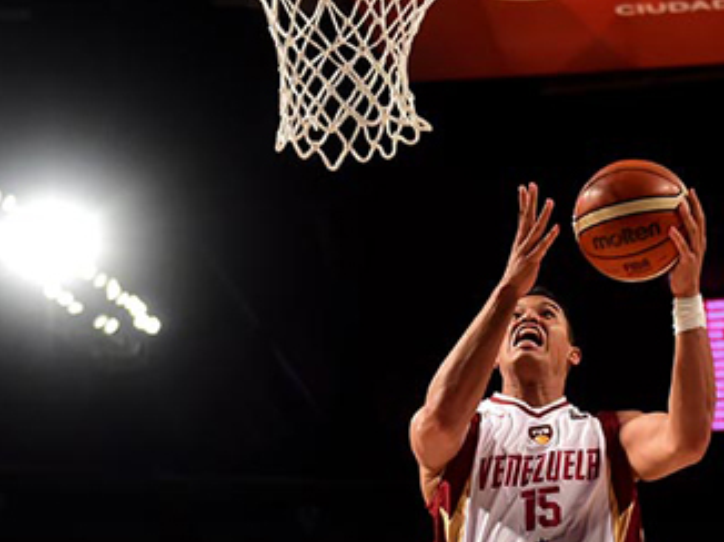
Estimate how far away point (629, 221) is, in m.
4.047
